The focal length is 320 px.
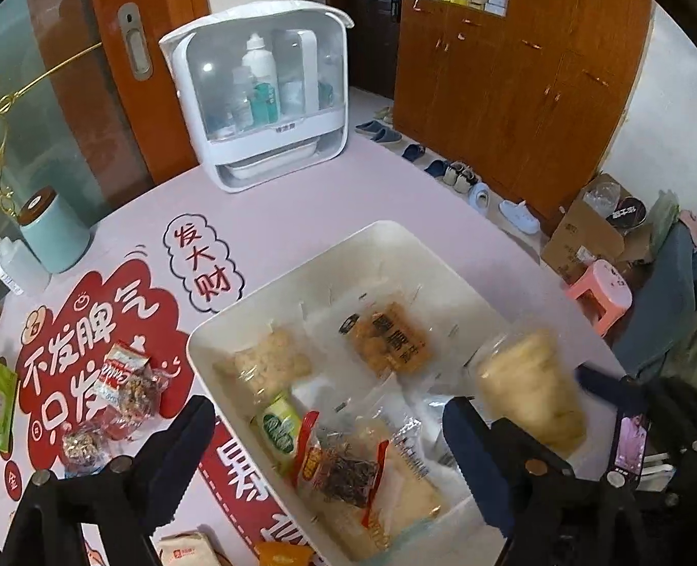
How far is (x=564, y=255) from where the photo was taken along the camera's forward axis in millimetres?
1313

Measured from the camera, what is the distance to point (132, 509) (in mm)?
45

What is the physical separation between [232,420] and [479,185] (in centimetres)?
179.1

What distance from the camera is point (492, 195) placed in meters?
1.705

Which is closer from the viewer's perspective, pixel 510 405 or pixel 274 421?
pixel 510 405

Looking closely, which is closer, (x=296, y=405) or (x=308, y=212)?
(x=296, y=405)

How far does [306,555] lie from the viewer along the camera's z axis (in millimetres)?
197

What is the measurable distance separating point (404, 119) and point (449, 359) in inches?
82.65

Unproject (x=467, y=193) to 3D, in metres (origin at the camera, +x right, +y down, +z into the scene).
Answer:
(0.684, -0.524, 1.684)

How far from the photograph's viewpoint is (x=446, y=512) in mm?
199

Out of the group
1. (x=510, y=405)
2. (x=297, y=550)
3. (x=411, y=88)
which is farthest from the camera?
(x=411, y=88)

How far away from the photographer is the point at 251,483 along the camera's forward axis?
246mm

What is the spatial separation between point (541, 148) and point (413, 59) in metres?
0.953

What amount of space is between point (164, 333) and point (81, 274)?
0.240 meters

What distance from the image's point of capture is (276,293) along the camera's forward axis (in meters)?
0.289

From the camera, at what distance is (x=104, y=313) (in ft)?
1.144

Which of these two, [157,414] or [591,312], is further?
[591,312]

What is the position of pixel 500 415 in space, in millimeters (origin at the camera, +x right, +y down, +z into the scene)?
(85, 70, 149)

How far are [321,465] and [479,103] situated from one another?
74.05 inches

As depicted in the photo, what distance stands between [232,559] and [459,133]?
2079mm

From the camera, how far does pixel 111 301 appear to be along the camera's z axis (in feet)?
1.182

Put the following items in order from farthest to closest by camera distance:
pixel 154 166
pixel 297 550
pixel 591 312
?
pixel 591 312
pixel 154 166
pixel 297 550

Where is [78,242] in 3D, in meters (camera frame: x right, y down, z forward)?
(-0.463, -0.087, 0.398)
